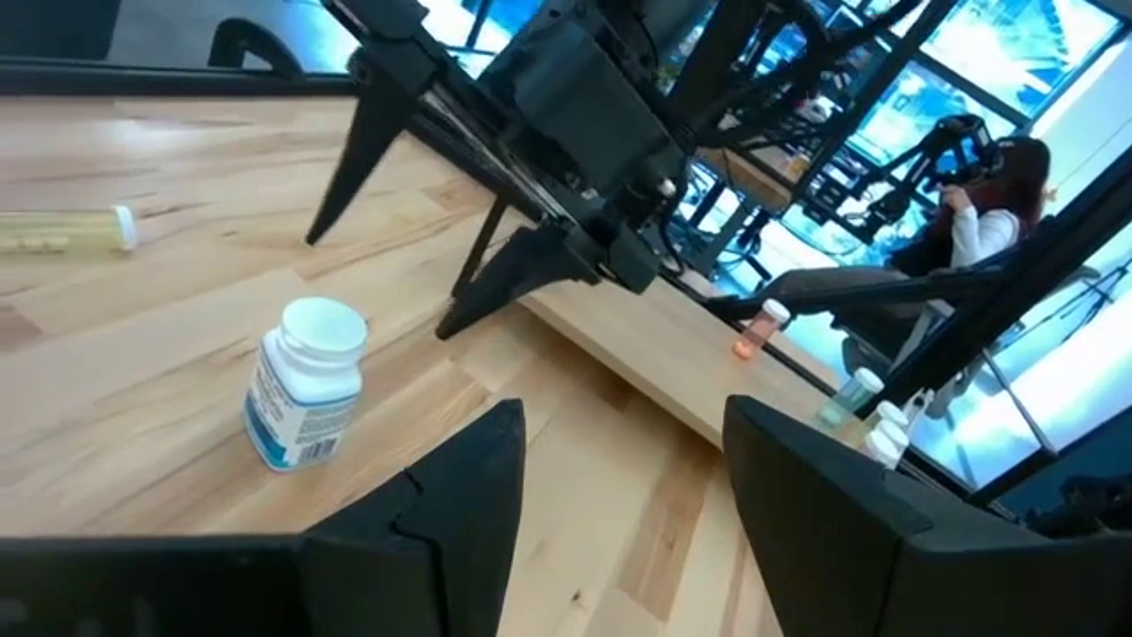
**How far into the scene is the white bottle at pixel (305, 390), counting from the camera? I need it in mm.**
267 mm

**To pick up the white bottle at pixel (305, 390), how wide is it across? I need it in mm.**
52 mm

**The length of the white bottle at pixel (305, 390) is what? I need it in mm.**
91 mm

